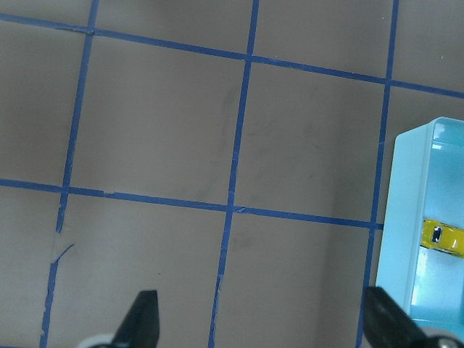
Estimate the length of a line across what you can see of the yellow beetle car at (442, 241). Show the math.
True span ≈ 4.4 cm
Endpoints: (440, 251), (447, 224)
Span in the image = √((447 - 440)² + (251 - 224)²) = 28 px
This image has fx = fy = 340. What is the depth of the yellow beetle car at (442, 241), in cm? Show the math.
Distance = focal length × true span / span in the image = 340 × 4.4 / 28 = 53.4 cm
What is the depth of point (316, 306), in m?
0.540
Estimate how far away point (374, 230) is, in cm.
55.3
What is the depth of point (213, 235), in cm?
52.2
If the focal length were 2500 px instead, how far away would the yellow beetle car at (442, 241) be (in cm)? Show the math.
Distance = focal length × true span / span in the image = 2500 × 4.4 / 28 = 392.9 cm
